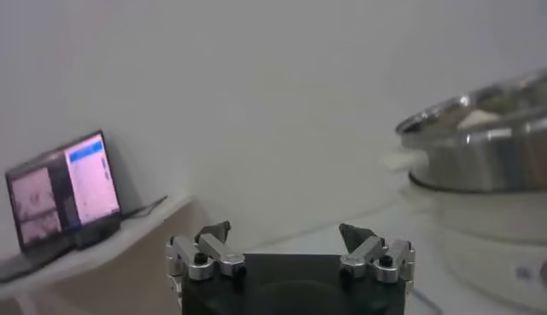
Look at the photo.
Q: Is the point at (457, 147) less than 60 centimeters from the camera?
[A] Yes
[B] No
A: A
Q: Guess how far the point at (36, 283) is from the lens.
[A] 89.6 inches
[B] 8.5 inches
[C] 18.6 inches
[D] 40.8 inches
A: C
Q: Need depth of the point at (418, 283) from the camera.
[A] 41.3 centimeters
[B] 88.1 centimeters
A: A
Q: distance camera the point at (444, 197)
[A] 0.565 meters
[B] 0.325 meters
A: B
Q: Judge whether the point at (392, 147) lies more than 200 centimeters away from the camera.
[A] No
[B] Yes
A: A
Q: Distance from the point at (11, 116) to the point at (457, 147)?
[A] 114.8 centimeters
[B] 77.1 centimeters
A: A
